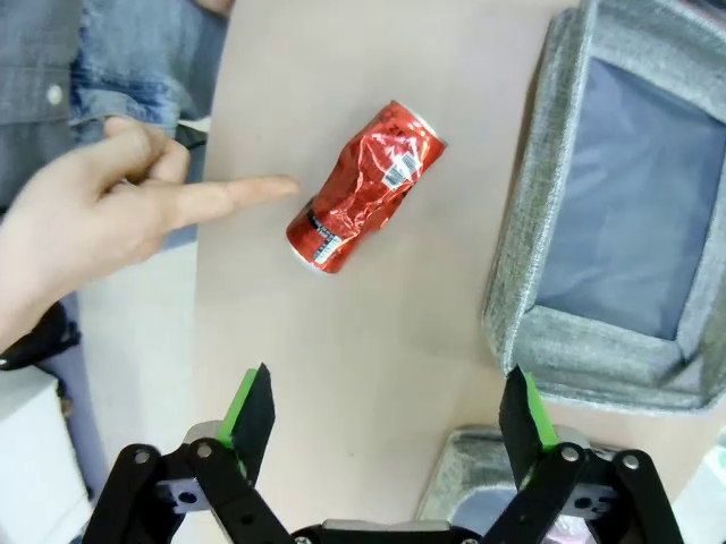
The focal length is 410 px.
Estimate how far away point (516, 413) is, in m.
0.119
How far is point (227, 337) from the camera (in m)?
0.366
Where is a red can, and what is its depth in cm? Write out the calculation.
Location: (387, 158)
Opposite edges: (305, 260), (419, 117)
Size in the image = sqrt((419 - 305)^2 + (260 - 117)^2) = 183 px
Physical size ≈ 12.1 cm
Depth = focal length * physical size / size in the image = 410 * 12.1 / 183 = 27.1 cm
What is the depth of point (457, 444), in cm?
34.1
